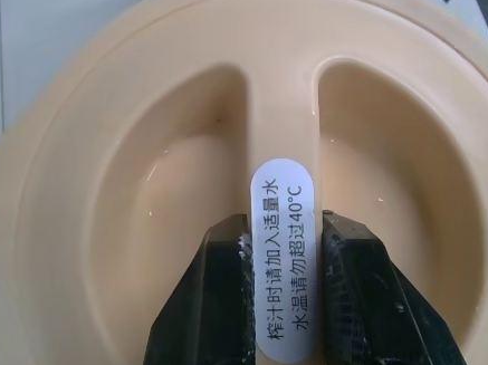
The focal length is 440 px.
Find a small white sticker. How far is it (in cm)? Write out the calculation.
Position in the image: (280, 188)
Edge pixels: (281, 158), (289, 363)
Span in the image = √((289 − 281)² + (363 − 158)²) = 205 px
Actual span ≈ 4.2 cm
Distance = focal length × actual span ÷ span in the image = 440 × 4.2 ÷ 205 = 9.0 cm
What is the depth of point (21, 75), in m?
0.359
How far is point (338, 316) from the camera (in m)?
0.076
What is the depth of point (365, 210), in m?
0.118
